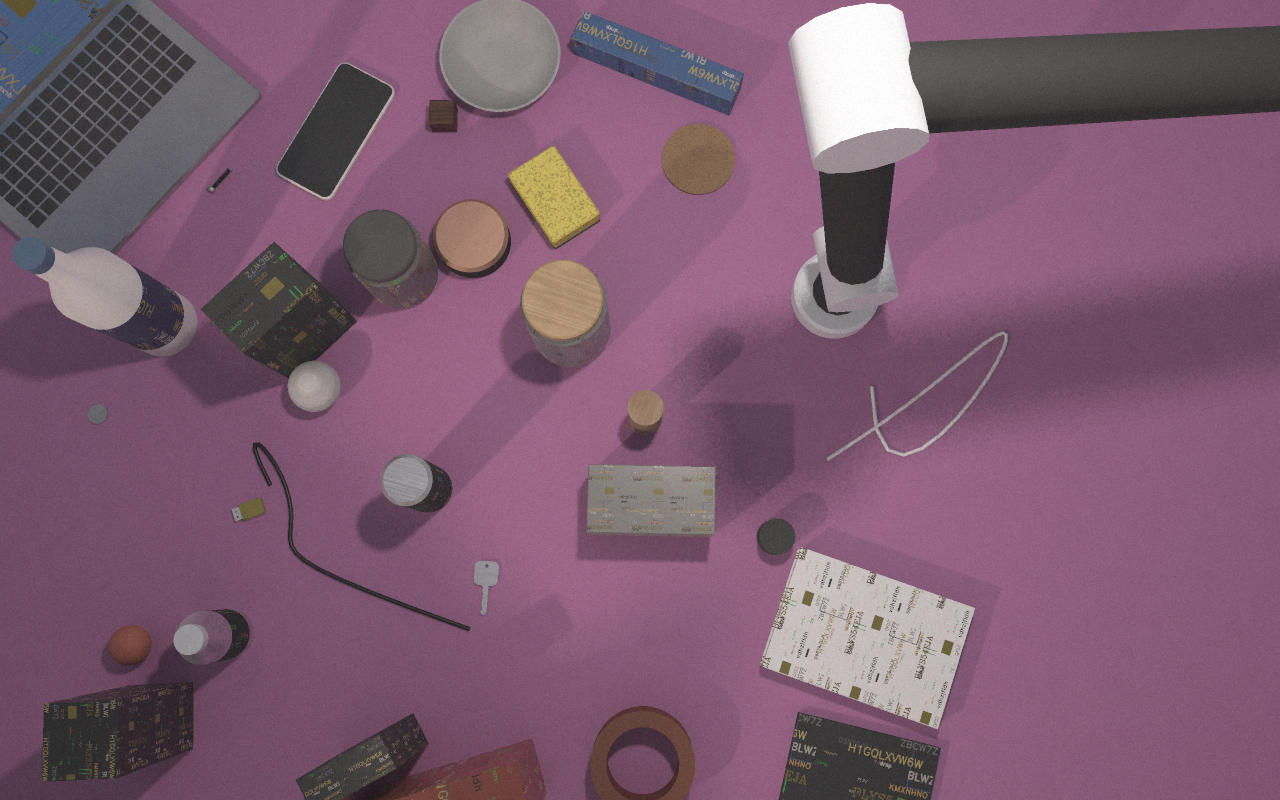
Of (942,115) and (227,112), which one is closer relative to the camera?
(942,115)

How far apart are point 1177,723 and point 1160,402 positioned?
0.35m

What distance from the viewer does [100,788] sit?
1280 mm

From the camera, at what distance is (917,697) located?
1265 millimetres

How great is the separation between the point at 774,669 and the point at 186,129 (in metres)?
0.91

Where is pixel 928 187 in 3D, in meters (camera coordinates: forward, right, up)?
(1.375, 0.334, 0.246)

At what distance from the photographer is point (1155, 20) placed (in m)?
1.40

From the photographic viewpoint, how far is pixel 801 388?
1.34 meters

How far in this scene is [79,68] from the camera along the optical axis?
1386mm

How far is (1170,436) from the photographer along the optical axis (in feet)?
4.37

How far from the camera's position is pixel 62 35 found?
4.500 ft

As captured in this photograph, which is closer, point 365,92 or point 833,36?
point 833,36

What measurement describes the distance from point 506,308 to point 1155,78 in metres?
0.77

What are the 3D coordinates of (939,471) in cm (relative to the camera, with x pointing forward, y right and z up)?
(132.7, 33.5, -8.0)

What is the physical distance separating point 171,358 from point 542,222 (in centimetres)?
44.9

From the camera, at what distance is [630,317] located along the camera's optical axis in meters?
1.35

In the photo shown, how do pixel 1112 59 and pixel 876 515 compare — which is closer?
pixel 1112 59

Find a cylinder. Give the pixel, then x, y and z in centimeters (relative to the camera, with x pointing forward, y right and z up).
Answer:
[645,412], at (125.3, 0.6, -1.3)
